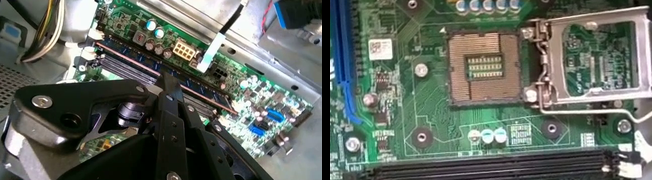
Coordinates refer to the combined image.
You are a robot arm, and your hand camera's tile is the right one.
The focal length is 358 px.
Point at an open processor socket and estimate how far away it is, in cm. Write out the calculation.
Position in the image: (486, 66)
Endpoints: (482, 33), (486, 102)
Size in pixels = √((486 - 482)² + (102 - 33)²) = 69 px
Actual size ≈ 3.9 cm
Distance = focal length · actual size / size in pixels = 358 · 3.9 / 69 = 20.2 cm
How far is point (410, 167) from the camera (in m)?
0.198
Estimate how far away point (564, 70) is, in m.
0.206
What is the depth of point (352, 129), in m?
0.200
